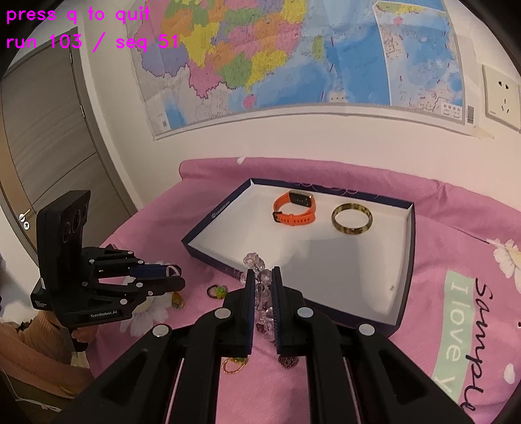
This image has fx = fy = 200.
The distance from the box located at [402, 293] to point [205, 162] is 555mm.
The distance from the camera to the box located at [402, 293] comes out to 162mm.
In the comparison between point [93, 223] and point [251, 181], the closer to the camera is point [251, 181].
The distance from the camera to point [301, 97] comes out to 307mm.
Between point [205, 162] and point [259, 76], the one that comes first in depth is point [259, 76].
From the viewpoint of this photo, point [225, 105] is 406mm away.
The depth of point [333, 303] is 193mm.
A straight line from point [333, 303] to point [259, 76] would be 404mm long.
